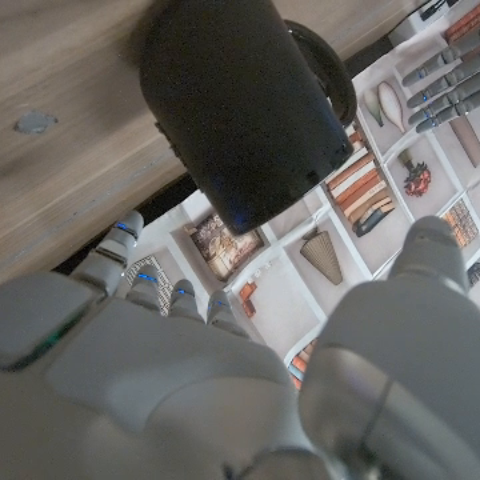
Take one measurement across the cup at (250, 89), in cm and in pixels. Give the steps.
Real size ≈ 12.1 cm
Edges: (170, 143), (323, 41)
Size in the image = √((323 - 170)² + (143 - 41)²) = 184 px
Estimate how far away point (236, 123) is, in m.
0.149
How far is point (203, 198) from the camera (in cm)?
58.7
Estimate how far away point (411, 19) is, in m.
0.752
